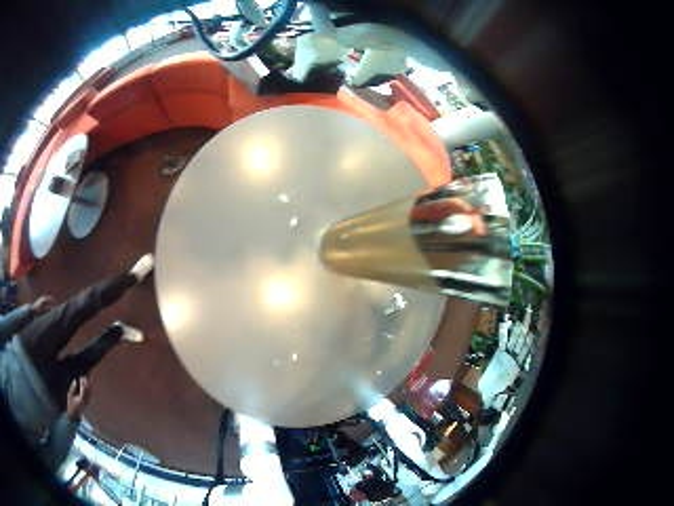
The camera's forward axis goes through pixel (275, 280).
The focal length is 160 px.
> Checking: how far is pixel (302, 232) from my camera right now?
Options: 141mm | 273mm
273mm
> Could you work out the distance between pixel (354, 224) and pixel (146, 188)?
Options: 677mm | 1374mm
1374mm
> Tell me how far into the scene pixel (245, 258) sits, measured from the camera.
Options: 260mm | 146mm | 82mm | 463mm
260mm
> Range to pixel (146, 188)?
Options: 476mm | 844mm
844mm
